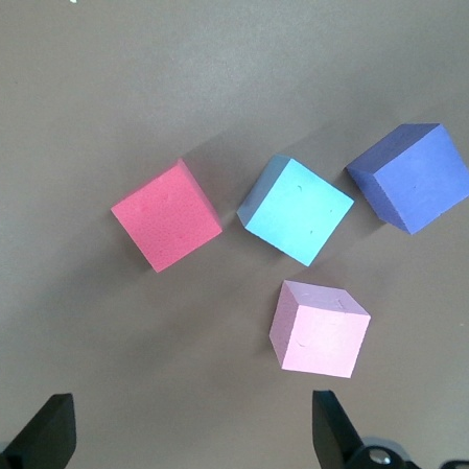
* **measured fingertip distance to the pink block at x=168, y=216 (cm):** 15.9
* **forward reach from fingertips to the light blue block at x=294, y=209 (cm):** 14.5
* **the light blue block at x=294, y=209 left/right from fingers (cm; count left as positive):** -6.6
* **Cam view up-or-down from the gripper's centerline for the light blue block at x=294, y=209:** up
